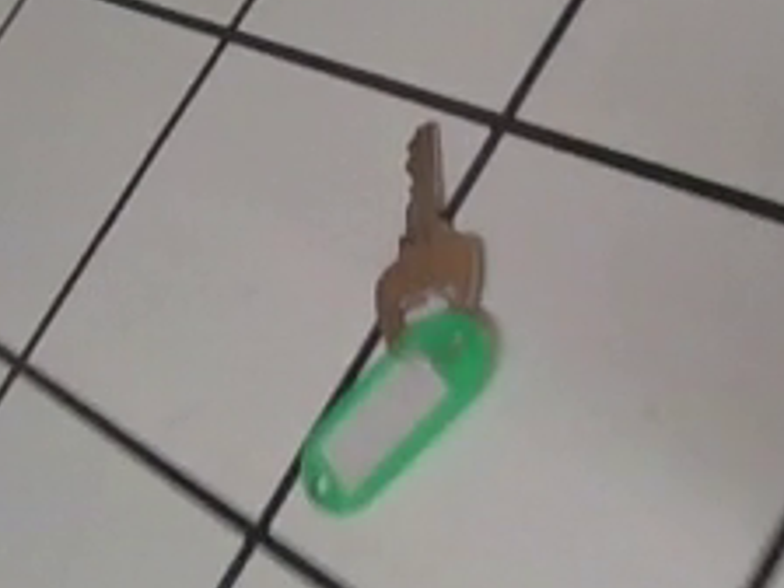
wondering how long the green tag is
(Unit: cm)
5.0

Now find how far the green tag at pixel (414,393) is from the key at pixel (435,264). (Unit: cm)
2.9

